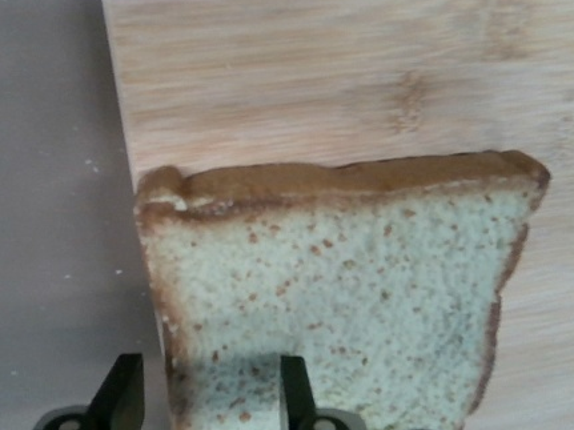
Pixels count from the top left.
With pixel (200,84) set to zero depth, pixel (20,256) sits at 0.023 metres.
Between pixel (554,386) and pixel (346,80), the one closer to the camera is pixel (346,80).
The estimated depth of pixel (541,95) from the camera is 0.160 metres.
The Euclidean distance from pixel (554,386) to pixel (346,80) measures 0.168 metres.
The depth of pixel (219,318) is 0.143 metres.
